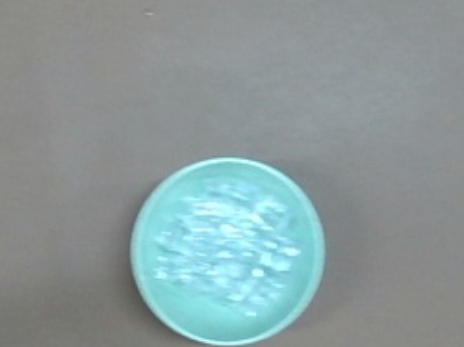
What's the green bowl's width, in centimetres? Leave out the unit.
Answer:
14.1
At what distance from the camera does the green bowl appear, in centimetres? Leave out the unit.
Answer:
54.3
